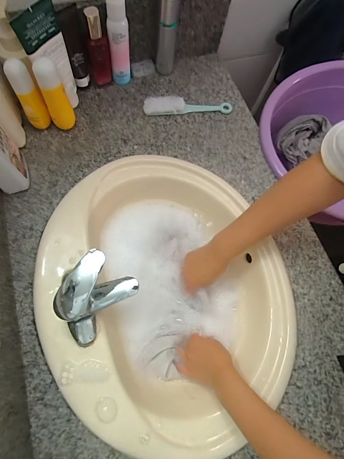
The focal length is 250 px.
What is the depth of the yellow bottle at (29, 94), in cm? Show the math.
Edge pixels: (9, 58), (45, 129)
Physical size parallel to the image plane ≈ 15.9 cm
Size in pixels = √((45 - 9)² + (129 - 58)²) = 80 px
Distance = focal length · physical size / size in pixels = 250 · 15.9 / 80 = 49.7 cm
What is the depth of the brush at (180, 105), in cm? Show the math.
Edge pixels: (143, 106), (230, 104)
Physical size parallel to the image plane ≈ 20.6 cm
Size in pixels = √((230 - 143)² + (106 - 104)²) = 87 px
Distance = focal length · physical size / size in pixels = 250 · 20.6 / 87 = 59.2 cm
